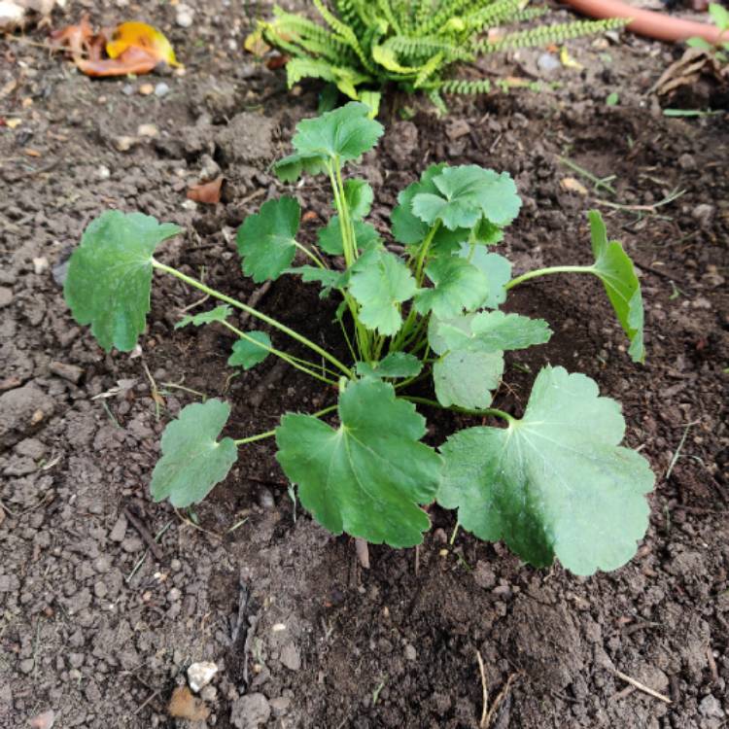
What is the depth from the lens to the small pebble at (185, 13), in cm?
61.5
